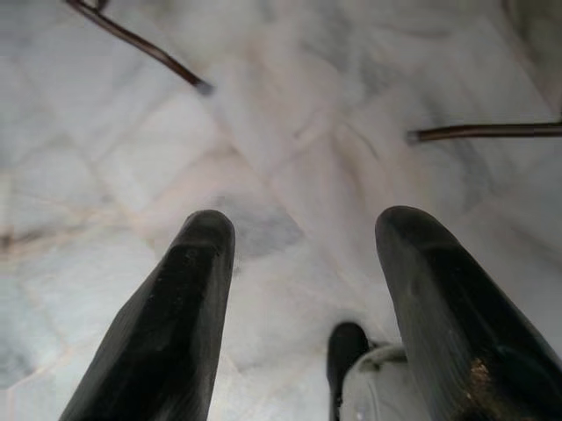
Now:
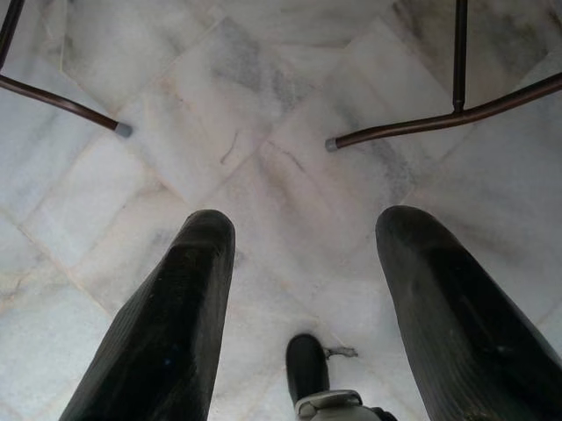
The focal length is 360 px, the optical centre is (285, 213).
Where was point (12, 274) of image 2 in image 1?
[79, 209]
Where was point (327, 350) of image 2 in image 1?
[371, 343]
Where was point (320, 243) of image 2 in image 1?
hidden
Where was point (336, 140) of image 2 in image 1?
[417, 133]
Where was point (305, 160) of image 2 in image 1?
[380, 149]
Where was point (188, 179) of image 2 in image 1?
[259, 147]
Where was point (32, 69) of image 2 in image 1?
[125, 17]
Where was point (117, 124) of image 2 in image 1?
[198, 81]
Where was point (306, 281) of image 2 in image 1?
[361, 270]
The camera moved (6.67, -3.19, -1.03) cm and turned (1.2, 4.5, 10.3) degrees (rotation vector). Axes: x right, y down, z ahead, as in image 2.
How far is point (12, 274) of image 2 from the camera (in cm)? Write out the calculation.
In image 1: (79, 209)
Lens distortion: small
Corrected for the turn = (79, 209) rotated by (-1.2, -4.5, -10.3) degrees = (43, 258)
Parallax in x = 43 - 12 = 31 px
Pixels from centre = 43 - 285 = -242 px
Depth = (focal length * move right - pixels from centre * move ahead) / parallax = (360 * 6.67 - (-242) * (-1.03)) / 31 = (2401.2 - 249.26) / 31 = 2151.94 / 31 = 69.4 cm
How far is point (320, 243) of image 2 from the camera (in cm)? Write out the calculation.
In image 1: hidden, so can't triangulate
Estimated depth: about 68.6 cm
